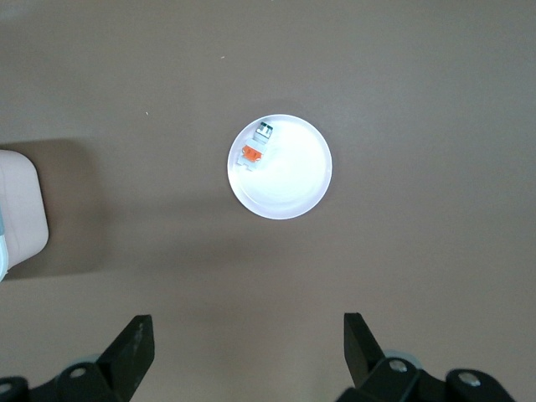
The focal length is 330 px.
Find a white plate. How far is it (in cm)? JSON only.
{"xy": [289, 182], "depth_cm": 59.0}
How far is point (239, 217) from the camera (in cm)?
60.2
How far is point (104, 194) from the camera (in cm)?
60.3
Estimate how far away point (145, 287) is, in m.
0.625
